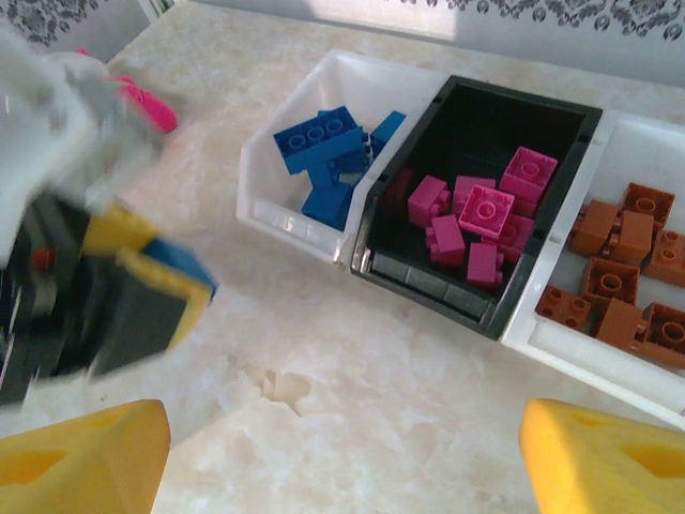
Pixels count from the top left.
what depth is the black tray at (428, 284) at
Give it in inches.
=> 11.9 inches
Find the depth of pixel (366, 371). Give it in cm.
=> 31.8 centimeters
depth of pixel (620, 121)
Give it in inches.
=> 11.6 inches
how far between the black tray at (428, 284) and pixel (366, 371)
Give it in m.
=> 0.081 meters
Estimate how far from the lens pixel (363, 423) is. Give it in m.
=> 0.299 meters
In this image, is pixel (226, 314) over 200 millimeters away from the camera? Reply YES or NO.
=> YES
